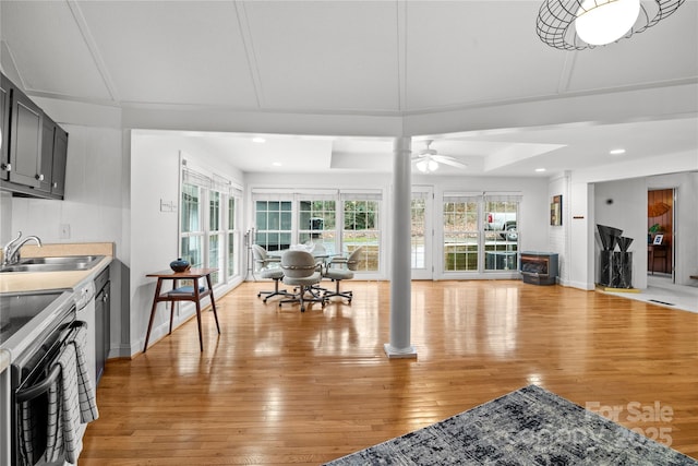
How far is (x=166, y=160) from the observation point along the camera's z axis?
3504mm

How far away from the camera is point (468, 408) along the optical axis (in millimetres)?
2234

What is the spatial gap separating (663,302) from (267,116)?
6528 millimetres

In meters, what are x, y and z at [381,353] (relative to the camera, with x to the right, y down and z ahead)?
(0.31, 1.14, 3.15)

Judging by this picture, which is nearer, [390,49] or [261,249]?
[390,49]

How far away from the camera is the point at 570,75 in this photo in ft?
8.14

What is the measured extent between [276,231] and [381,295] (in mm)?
2687

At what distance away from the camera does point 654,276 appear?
7.51 metres

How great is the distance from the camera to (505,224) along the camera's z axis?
7391mm

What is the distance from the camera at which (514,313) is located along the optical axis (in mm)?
4574

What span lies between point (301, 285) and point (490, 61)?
3.38 meters

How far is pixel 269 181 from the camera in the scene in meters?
6.86

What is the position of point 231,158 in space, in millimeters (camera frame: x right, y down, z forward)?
(-1891, -1196, 5348)

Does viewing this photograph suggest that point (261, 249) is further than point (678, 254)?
No

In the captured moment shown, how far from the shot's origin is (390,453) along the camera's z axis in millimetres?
1788

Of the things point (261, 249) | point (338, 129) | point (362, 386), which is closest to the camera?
point (362, 386)

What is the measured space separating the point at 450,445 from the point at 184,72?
318cm

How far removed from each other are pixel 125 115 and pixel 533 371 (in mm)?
4108

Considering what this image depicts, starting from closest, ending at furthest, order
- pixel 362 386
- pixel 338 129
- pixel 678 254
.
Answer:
pixel 362 386 < pixel 338 129 < pixel 678 254

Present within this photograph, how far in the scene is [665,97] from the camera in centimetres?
236

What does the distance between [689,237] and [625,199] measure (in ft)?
5.48

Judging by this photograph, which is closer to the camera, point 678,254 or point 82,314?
point 82,314

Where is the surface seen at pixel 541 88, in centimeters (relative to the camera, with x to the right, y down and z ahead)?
(151, -113, 259)
